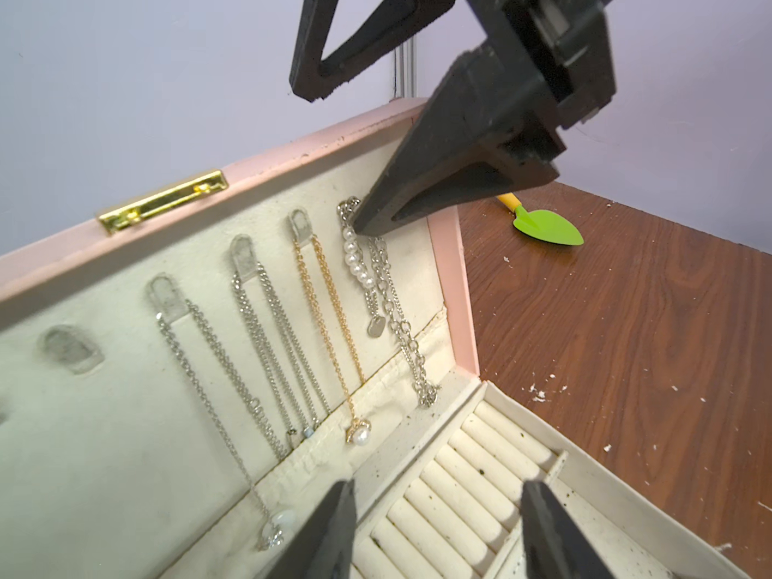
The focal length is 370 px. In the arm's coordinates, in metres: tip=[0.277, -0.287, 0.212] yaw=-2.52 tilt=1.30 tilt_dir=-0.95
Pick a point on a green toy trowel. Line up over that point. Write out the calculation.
Green toy trowel: pixel (549, 228)
Going straight down, the gripper lands: below the image
Offset right in the image ≈ 0.157 m
Offset up in the image ≈ 0.370 m
Image right, in the arm's axes = (cos(yaw), sin(yaw)) = (cos(-2.52), sin(-2.52)) = (-0.813, -0.582)
Image up, in the arm's axes = (-sin(yaw), cos(yaw)) = (0.582, -0.813)
Move = offset right × image right + offset up × image up = 0.157 × (-0.813, -0.582) + 0.370 × (0.582, -0.813) = (0.088, -0.392) m
Target = tip + move = (0.277, -0.287) + (0.088, -0.392) = (0.365, -0.679) m
Distance to move = √(0.088² + (-0.392)²) = 0.402 m
Lined up before moving (within 0.02 m)? 0.402 ≥ 0.02, so no
